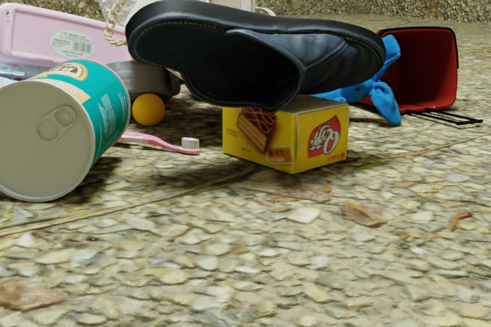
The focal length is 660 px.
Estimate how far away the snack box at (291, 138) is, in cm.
67.5
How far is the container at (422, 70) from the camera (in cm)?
91.9
